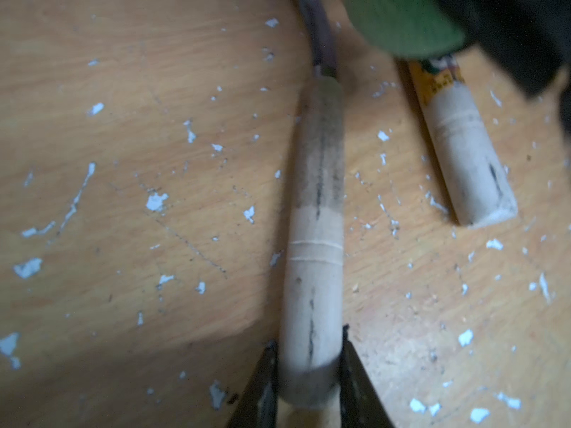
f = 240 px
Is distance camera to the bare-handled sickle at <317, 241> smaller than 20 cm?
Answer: Yes.
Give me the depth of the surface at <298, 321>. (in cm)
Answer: Approx. 8.4 cm.
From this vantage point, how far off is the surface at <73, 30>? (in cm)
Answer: Approx. 12.9 cm.
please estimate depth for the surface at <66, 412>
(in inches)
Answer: Approx. 3.5 in.
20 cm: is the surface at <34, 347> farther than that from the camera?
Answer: No.
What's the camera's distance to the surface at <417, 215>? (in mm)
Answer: Approx. 120 mm.
